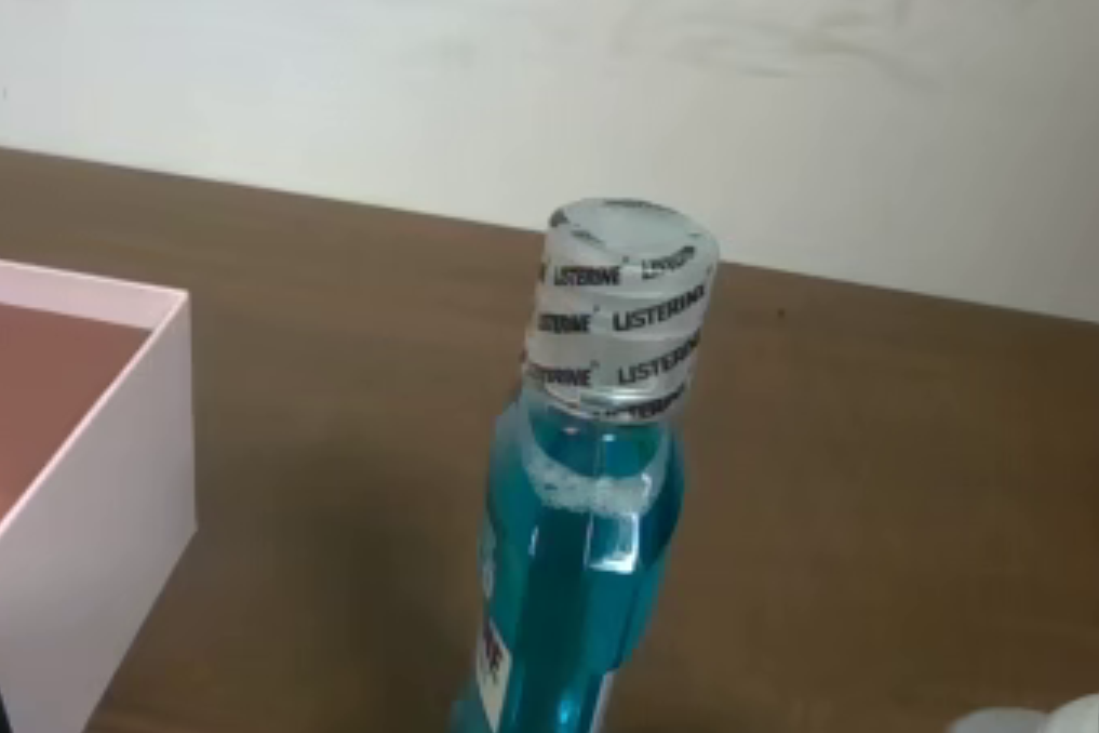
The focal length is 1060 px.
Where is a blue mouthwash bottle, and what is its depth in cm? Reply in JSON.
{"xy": [581, 478], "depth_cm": 18.6}
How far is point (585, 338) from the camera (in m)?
0.176
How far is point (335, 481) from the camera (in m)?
0.396
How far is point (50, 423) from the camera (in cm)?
34.7
